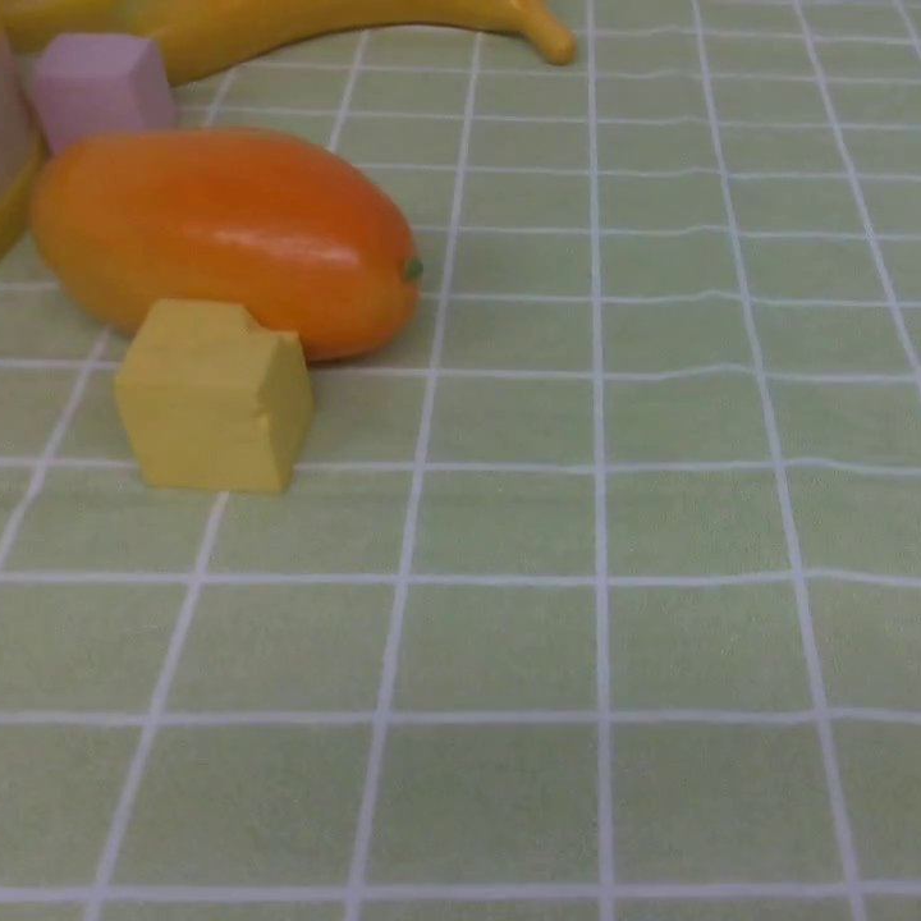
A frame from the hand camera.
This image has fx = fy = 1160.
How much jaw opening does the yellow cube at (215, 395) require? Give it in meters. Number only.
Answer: 0.051
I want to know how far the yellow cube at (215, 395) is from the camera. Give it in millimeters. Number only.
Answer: 283
